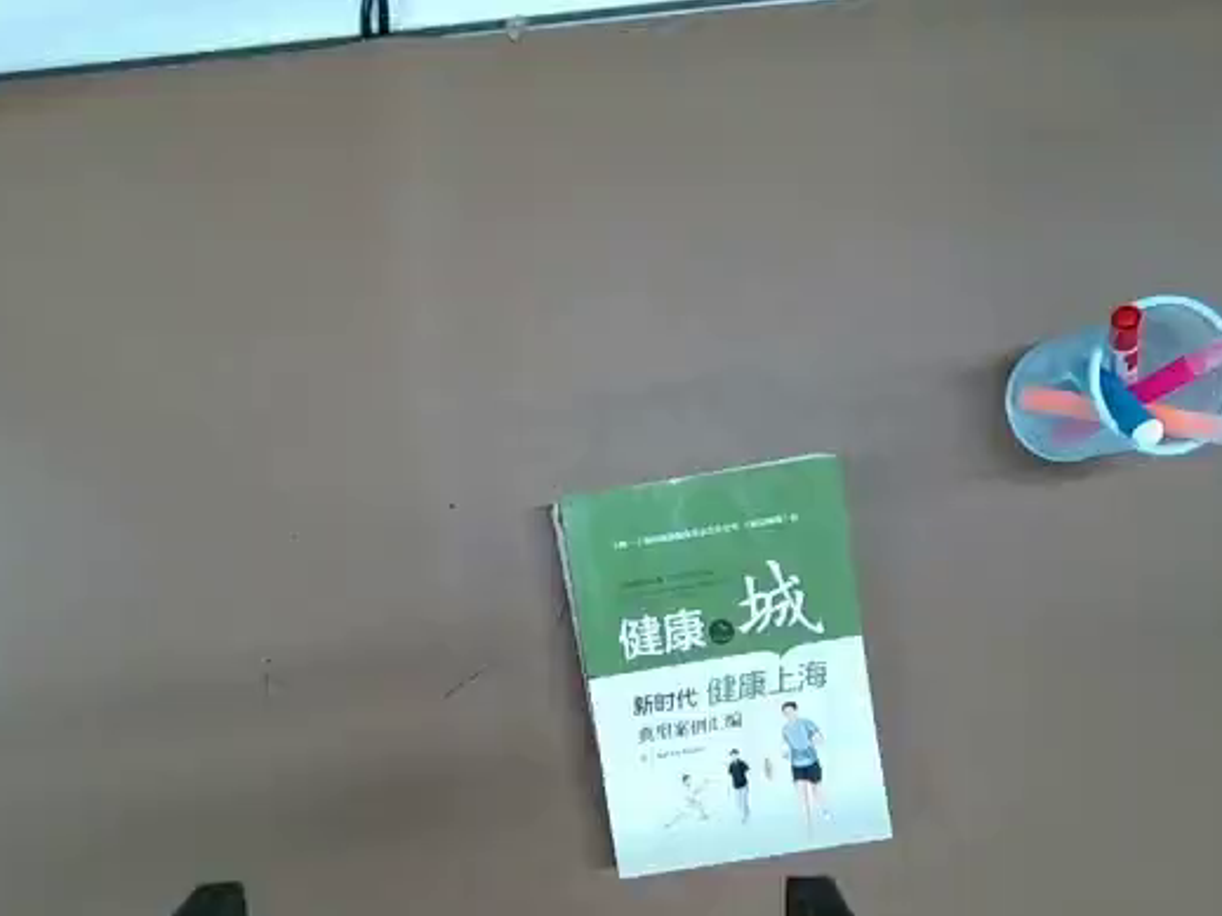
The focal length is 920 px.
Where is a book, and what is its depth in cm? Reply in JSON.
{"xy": [709, 582], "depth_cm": 55.8}
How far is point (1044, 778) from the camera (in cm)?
61.3
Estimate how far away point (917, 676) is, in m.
0.608
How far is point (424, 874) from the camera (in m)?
0.598
